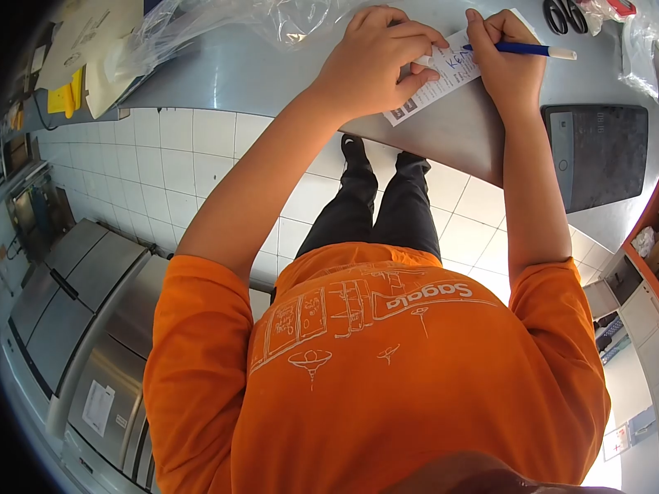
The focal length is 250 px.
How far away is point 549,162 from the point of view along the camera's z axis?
183 millimetres

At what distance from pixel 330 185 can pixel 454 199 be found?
2.151ft

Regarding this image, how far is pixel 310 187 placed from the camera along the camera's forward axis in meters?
1.290

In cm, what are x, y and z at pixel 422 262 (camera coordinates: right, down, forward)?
(18.7, 3.1, 48.8)

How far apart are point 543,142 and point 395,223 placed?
0.442m

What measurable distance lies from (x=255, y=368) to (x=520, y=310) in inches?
10.80

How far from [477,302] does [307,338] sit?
143 millimetres

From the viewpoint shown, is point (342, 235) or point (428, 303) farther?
point (342, 235)

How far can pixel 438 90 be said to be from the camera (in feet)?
0.712

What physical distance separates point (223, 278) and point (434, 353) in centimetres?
18.9

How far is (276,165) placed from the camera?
0.213 meters

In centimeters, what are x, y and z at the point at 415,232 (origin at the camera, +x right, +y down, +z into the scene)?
(19.6, -3.4, 55.7)

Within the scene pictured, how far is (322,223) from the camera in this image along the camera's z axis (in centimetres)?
70.0

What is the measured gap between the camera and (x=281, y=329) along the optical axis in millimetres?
183

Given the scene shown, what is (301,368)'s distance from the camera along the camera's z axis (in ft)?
0.528

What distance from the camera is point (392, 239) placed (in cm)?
56.0

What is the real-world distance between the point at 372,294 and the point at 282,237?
4.354 feet

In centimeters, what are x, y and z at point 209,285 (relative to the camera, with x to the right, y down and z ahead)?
(-10.6, 3.3, 20.1)

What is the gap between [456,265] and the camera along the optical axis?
4.496 feet
